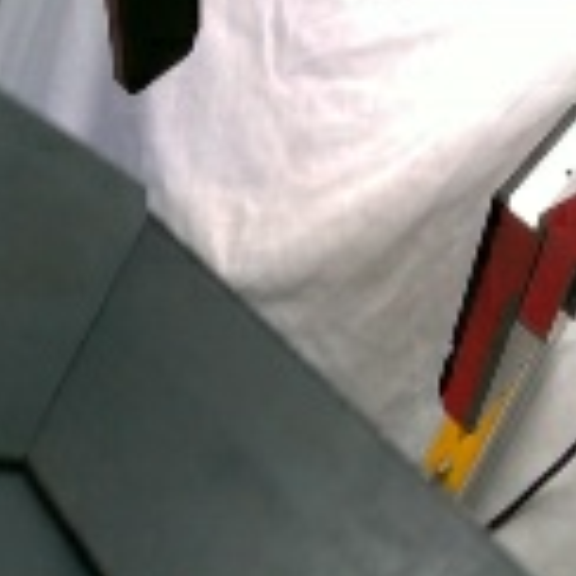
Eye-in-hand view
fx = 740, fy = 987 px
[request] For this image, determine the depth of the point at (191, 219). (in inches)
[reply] About 28.3 inches.
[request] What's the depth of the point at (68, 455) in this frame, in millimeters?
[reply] About 507 millimeters.
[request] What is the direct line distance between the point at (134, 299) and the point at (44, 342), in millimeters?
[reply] About 88 millimeters.
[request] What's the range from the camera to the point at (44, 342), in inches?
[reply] About 21.1 inches.
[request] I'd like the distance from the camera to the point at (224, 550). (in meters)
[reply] About 0.469 meters.
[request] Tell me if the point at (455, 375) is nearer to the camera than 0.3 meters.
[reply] Yes.
